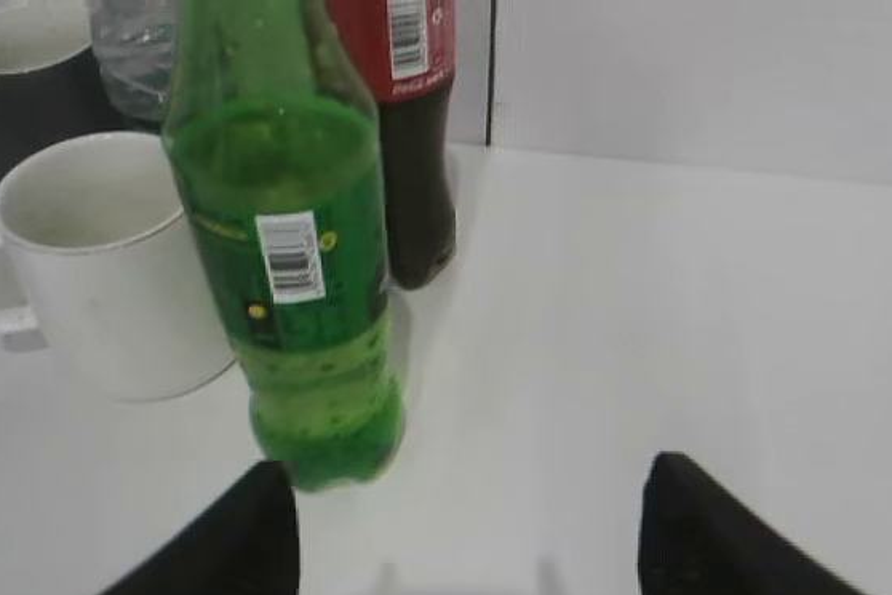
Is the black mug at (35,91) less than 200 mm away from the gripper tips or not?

no

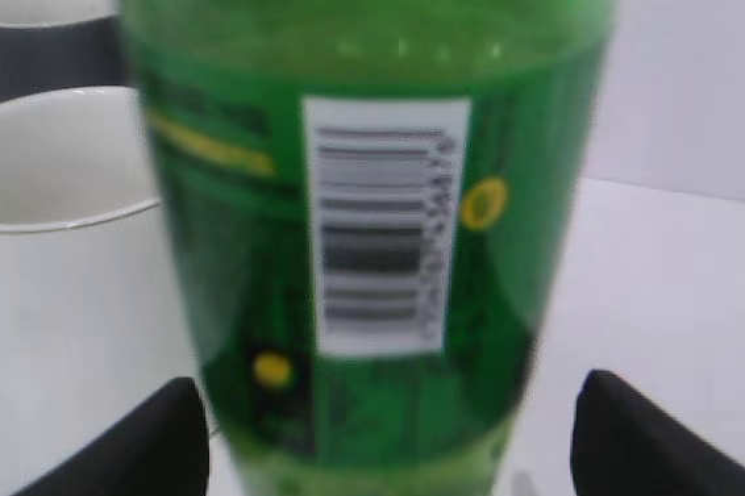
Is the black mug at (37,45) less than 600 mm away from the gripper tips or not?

yes

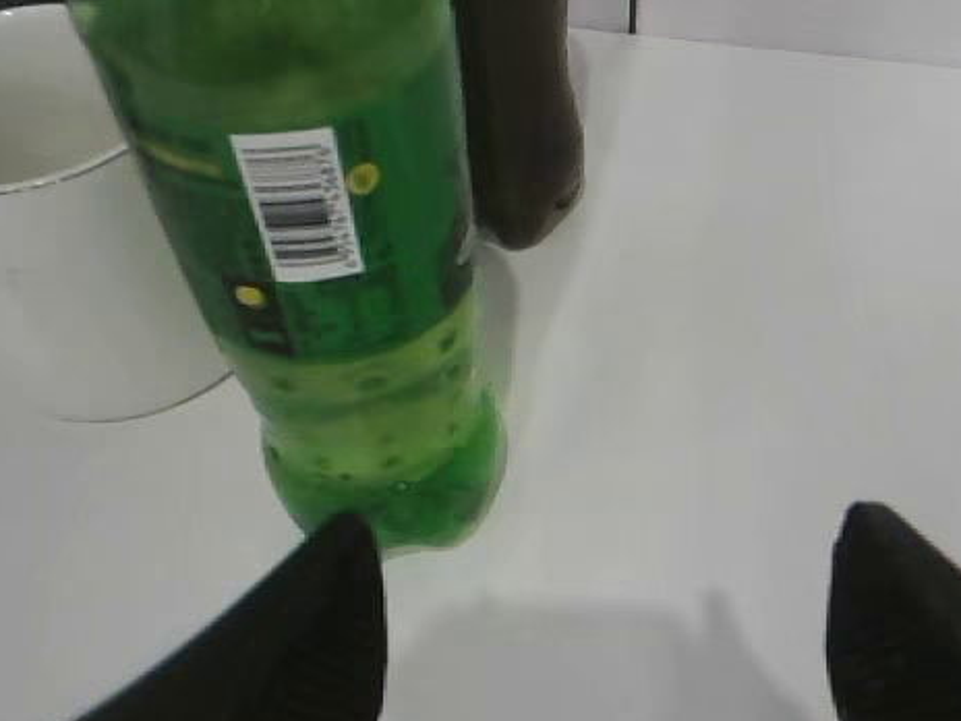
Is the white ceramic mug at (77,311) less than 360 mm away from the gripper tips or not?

yes

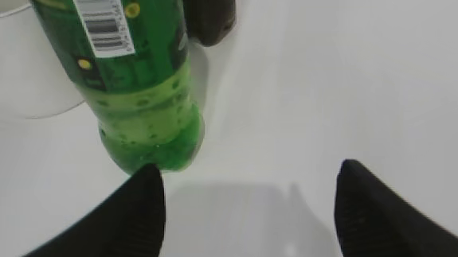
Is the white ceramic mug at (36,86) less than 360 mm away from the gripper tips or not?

yes

